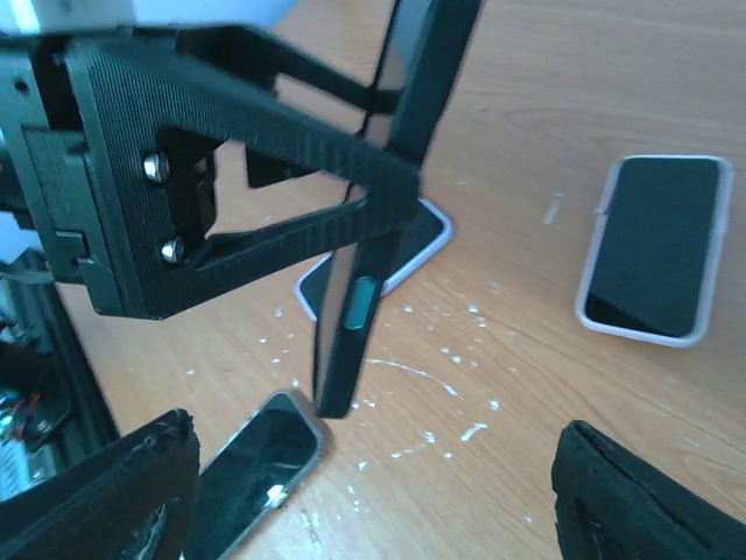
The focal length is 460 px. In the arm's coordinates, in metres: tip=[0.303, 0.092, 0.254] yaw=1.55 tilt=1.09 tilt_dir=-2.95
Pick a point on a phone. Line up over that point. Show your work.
Phone: pixel (656, 245)
Going straight down, the gripper lands at: (525, 520)
Error right in the picture ~ 0.121 m
Error up in the picture ~ 0.169 m
Picture right, in the arm's axes = (cos(yaw), sin(yaw)) = (cos(1.55), sin(1.55)) = (0.021, 1.000)
Picture up, in the arm's axes = (-sin(yaw), cos(yaw)) = (-1.000, 0.021)
Move = error right * picture right + error up * picture up = 0.121 * (0.021, 1.000) + 0.169 * (-1.000, 0.021) = (-0.166, 0.125) m
Goal = tip + move = (0.303, 0.092) + (-0.166, 0.125) = (0.137, 0.217) m
Length of the move = sqrt((-0.166)**2 + 0.125**2) = 0.208 m
Lined up before moving (within 0.02 m)? 0.208 >= 0.02, so no
